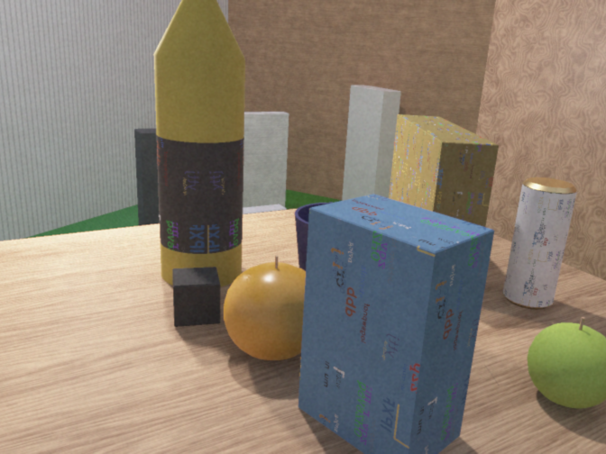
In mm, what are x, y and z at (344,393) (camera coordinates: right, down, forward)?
(27, 110, 367)

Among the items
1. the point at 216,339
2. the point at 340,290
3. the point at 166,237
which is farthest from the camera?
the point at 166,237

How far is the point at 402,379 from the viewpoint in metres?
0.33

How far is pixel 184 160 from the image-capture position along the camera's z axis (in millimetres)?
546

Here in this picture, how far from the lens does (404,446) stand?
0.34 m

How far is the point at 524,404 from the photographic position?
421 mm

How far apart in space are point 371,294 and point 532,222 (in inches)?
11.62

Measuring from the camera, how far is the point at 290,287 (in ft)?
1.43

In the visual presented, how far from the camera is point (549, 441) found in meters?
0.38

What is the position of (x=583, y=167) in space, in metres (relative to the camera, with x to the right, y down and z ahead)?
(0.445, -0.094, 0.861)

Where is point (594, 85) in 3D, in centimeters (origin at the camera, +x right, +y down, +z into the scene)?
(44.7, -21.8, 82.8)

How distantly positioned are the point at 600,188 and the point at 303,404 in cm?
66.2

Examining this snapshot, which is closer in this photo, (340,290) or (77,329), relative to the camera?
(340,290)

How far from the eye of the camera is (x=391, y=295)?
1.051 feet

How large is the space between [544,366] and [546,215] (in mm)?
190

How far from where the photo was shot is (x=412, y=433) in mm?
331

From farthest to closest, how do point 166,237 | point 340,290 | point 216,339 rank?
point 166,237
point 216,339
point 340,290

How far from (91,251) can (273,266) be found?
0.31m

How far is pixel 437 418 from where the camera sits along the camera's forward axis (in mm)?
350

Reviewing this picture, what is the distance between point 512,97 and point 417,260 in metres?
0.77

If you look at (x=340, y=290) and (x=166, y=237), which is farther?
(x=166, y=237)
